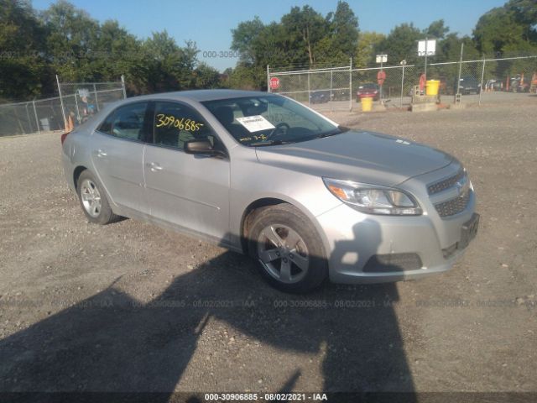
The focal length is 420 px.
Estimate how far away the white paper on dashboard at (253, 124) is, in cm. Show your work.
Endpoints: (235, 118), (275, 128)
Real size ≈ 38.7 cm
Apparent size = √((275 - 235)² + (128 - 118)²) = 41 px
Distance from the camera = focal length × real size / apparent size = 420 × 38.7 / 41 = 396.4 cm
